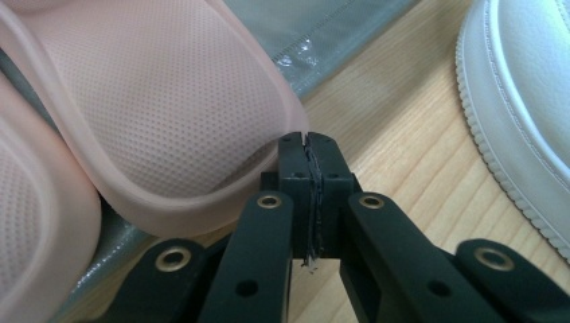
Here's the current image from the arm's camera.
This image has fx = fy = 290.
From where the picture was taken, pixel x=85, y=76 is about 11.9 cm away.
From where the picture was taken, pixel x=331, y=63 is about 16.7 cm away.
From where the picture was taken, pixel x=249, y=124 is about 10.9 cm away.
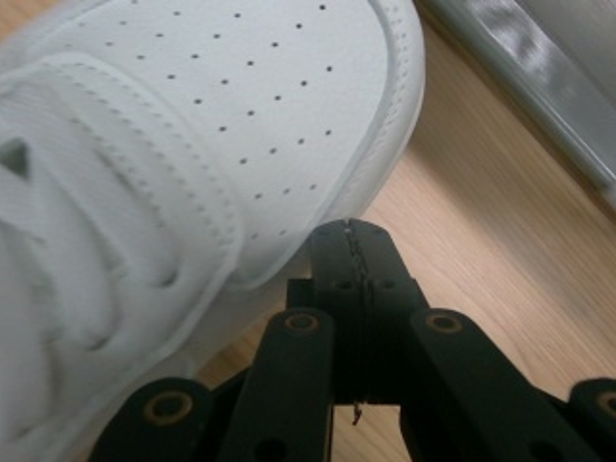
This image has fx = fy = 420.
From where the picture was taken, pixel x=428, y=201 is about 15.8 cm away.
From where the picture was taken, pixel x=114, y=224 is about 8.8 cm away.
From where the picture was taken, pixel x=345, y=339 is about 7.9 cm away.
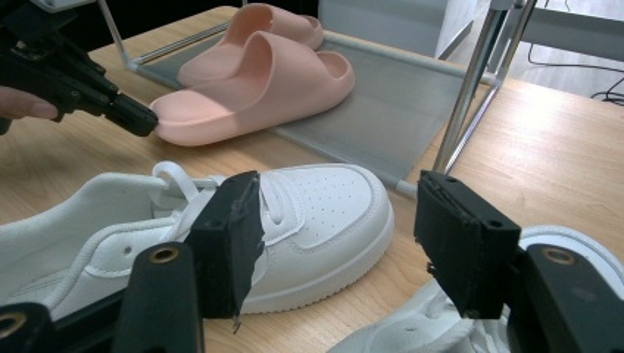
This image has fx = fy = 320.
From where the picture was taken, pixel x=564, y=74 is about 176.9 cm away.
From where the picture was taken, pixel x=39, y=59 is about 24.7 cm away.
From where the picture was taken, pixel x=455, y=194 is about 8.7 cm away.
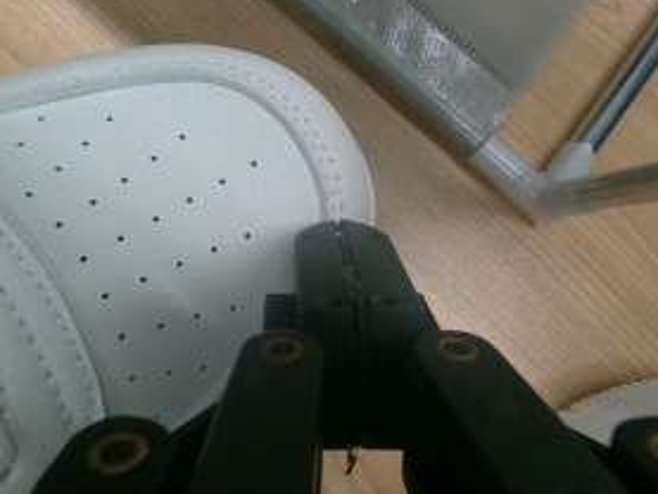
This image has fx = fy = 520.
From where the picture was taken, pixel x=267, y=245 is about 11.4 cm away.
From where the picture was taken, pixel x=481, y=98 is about 17.1 cm away.
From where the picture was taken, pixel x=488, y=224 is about 17.7 cm away.
